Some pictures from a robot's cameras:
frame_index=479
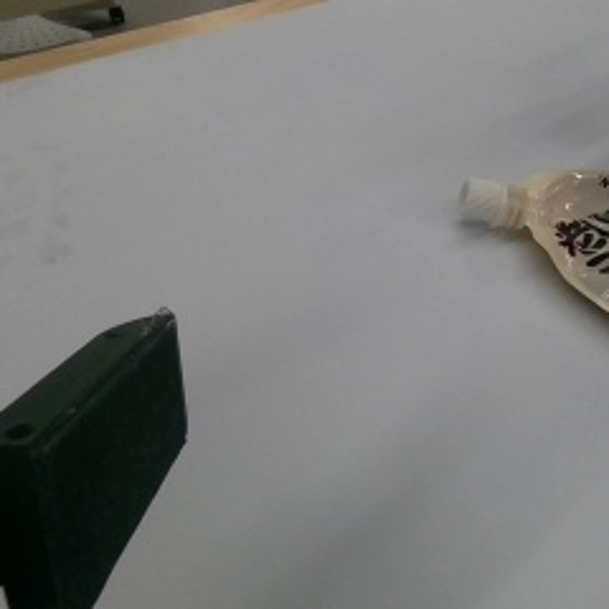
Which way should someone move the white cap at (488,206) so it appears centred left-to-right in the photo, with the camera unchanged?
left

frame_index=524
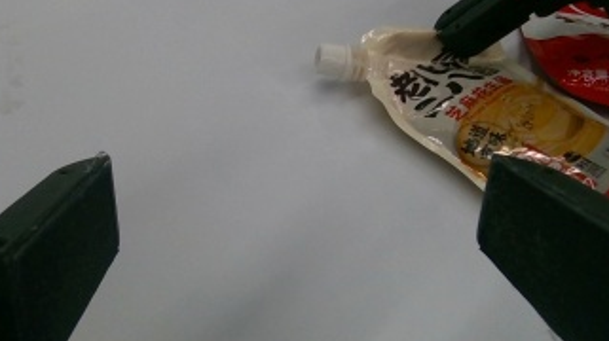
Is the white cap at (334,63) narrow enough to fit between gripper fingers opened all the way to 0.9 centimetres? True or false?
false

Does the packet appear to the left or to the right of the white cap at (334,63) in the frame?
right

